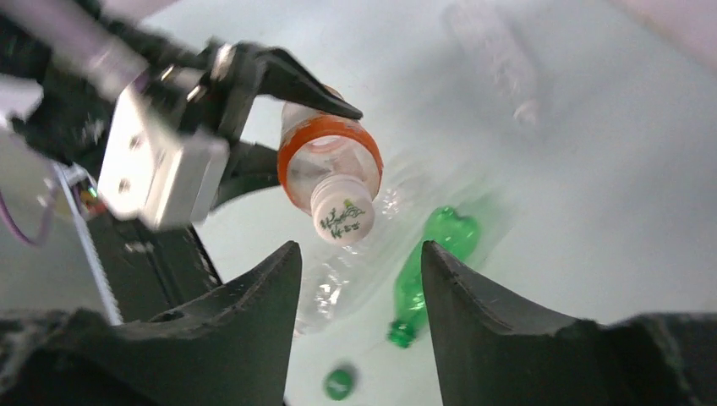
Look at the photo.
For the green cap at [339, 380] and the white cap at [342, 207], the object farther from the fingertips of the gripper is the green cap.
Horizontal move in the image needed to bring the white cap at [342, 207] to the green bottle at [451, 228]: right.
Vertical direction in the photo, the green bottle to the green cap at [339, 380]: down.
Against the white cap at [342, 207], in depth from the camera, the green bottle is farther.
